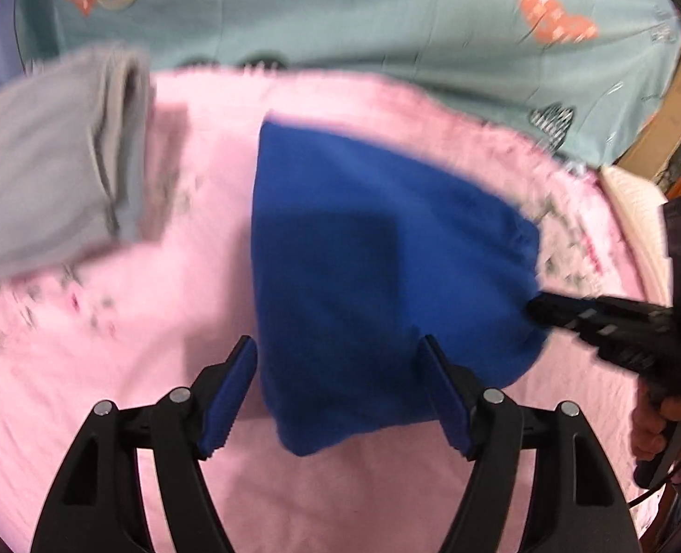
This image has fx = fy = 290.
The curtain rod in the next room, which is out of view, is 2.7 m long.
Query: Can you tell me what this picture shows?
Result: A black two-jawed gripper is poised over a folded blue cloth on a pink floral sheet, with a grey folded cloth to the left and a hand holding another black device at the right.
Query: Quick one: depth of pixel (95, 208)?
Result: The depth is 10.9 centimetres.
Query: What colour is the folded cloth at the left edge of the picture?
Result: Grey
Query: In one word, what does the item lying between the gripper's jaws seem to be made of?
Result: Fabric
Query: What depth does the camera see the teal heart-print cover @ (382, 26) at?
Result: About 22.7 centimetres from the camera.
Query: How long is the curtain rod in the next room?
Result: The curtain rod in the next room is 2.7 m long.
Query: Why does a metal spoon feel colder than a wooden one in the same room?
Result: Metal conducts heat away from your hand faster than wood does.
